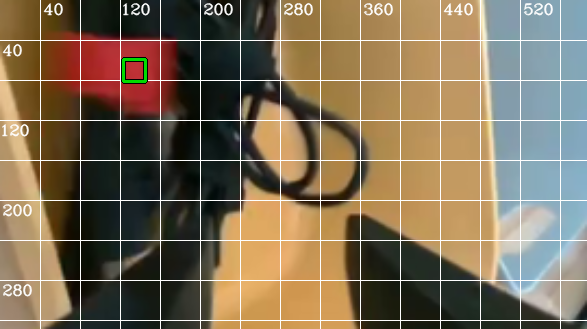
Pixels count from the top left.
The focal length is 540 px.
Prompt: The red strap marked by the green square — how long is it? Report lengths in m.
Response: About 0.032 m

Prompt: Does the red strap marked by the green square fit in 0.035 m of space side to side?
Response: Yes

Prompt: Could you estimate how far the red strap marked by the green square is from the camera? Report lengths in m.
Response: About 0.139 m

